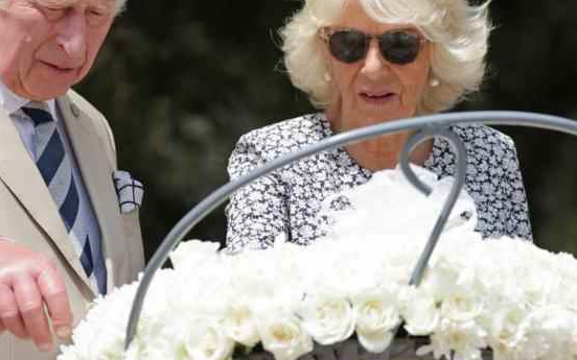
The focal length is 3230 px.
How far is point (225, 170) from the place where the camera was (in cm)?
1451

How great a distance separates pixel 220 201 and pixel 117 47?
30.2 feet

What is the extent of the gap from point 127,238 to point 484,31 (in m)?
0.99

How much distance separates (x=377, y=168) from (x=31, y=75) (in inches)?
37.2

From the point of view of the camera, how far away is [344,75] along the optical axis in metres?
6.25

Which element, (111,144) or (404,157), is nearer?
(404,157)

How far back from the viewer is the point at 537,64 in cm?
1468

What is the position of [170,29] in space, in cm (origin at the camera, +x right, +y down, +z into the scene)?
(-52, -66, 1424)

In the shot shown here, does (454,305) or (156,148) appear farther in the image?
(156,148)

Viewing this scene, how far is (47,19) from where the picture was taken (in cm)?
555

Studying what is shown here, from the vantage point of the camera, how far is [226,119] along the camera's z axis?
1479 cm

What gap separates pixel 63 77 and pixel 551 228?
10.9m

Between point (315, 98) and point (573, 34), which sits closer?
point (315, 98)

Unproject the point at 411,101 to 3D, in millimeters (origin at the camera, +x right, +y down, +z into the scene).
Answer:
(240, -153, 6331)

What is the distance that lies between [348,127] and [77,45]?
0.92 m

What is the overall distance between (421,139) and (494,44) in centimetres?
1058

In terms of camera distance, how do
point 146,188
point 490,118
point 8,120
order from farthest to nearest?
point 146,188
point 8,120
point 490,118

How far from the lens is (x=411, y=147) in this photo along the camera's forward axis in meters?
3.99

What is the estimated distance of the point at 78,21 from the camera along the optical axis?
5.55m

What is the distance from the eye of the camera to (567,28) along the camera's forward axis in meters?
15.2

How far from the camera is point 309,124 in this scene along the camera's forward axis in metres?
6.43

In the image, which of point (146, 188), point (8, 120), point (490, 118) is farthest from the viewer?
point (146, 188)

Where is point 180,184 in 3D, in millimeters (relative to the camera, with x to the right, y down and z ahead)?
(-478, 19, 14290)
